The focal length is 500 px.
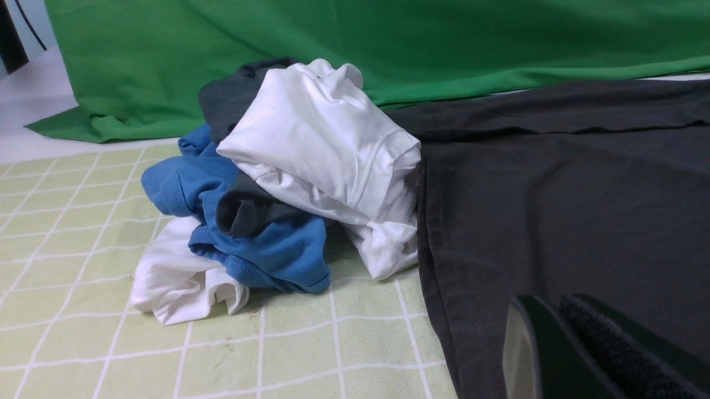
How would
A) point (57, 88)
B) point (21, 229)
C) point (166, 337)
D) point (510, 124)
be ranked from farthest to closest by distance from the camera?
1. point (57, 88)
2. point (510, 124)
3. point (21, 229)
4. point (166, 337)

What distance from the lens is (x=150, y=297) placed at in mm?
332

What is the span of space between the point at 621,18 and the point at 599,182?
29.7 centimetres

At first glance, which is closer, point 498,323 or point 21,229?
point 498,323

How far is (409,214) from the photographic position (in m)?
0.391

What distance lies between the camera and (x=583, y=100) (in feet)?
1.946

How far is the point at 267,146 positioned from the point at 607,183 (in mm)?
298

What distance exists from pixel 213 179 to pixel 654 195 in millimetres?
356

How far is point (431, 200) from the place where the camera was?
41.4 cm

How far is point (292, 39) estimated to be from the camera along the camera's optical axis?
1.959 feet

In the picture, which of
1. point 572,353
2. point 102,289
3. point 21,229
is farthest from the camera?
point 21,229

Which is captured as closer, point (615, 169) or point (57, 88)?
point (615, 169)

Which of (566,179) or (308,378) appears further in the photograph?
(566,179)

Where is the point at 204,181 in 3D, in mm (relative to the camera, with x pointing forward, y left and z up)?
(343, 104, 17)

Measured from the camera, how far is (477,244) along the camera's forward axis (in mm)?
383

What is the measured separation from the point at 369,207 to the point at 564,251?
145 mm

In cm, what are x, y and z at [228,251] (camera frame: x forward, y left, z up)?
(32.6, 8.3, -3.0)

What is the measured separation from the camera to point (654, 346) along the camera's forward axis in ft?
0.300

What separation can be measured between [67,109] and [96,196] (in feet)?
0.940

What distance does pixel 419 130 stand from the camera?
54.5cm

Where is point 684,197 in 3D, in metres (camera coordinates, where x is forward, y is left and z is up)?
(0.417, -0.271, 0.007)

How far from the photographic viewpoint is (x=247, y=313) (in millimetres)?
336

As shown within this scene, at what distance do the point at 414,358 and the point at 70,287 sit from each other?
26.0cm
